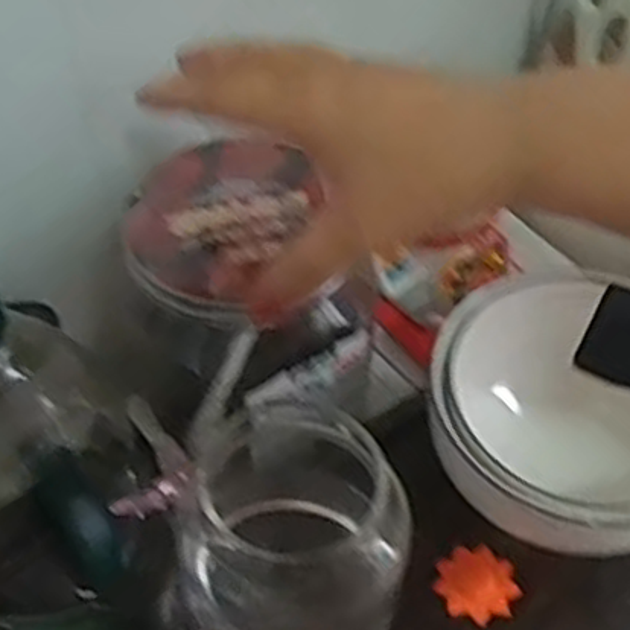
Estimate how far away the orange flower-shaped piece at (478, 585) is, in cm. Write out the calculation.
Edges: (433, 587), (520, 587)
Physical size ≈ 3.9 cm
Size in the image = 520 - 433 = 87 px
Focal length ≈ 950 px
Depth = focal length × physical size / size in the image = 950 × 3.9 / 87 = 42.6 cm
